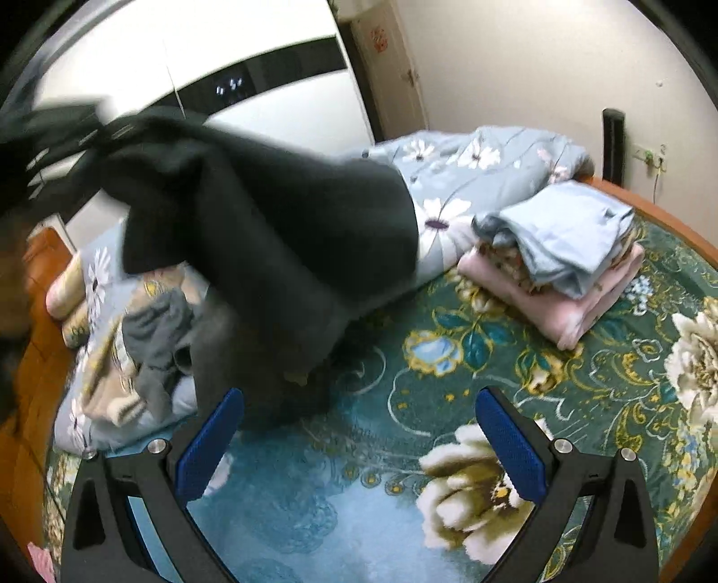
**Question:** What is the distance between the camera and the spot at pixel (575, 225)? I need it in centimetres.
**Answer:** 25.9 cm

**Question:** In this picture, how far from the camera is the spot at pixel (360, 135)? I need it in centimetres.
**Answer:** 155.2 cm

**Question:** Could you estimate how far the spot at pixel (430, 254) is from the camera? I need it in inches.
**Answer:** 17.4 in

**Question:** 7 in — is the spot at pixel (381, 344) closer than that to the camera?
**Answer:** No

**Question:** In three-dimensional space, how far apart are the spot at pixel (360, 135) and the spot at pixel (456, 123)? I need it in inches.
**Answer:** 48.5 in

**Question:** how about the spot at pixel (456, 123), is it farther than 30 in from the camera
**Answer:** Yes

